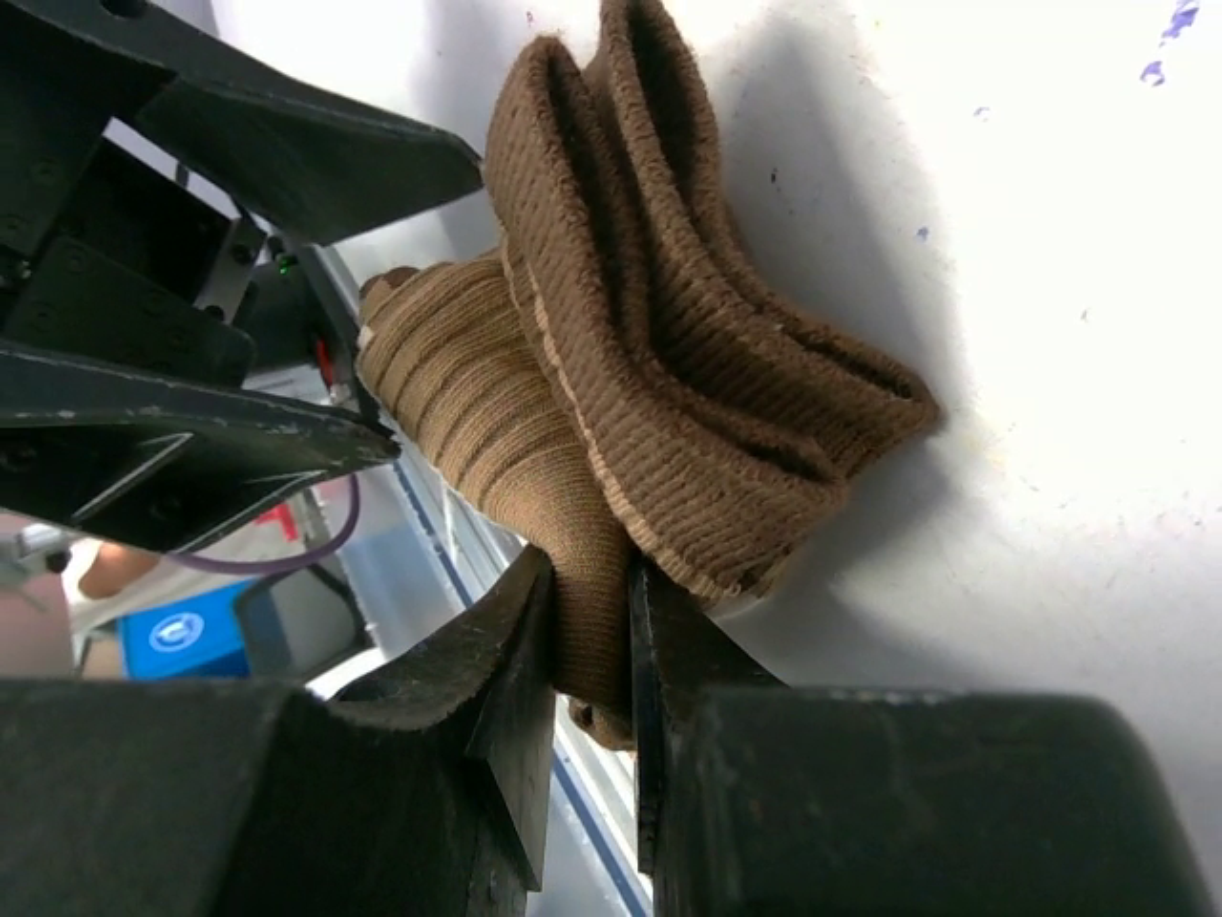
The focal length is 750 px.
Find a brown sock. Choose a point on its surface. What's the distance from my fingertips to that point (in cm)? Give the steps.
Where the fingertips would meet: at (599, 548), depth ≈ 14.9 cm
Brown sock: at (739, 344), depth ≈ 9.0 cm
Ahead = object depth - fingertip depth = 9.0 - 14.9 = -5.9 cm
Right of the fingertips ≈ 1.9 cm
Down from the fingertips ≈ -3.2 cm
Total distance = √(ahead² + right² + down²) = √((-5.9)² + 1.9² + (-3.2)²) = 7.0 cm
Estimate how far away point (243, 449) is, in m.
0.144
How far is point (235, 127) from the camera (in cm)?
16.2
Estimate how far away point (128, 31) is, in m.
0.153
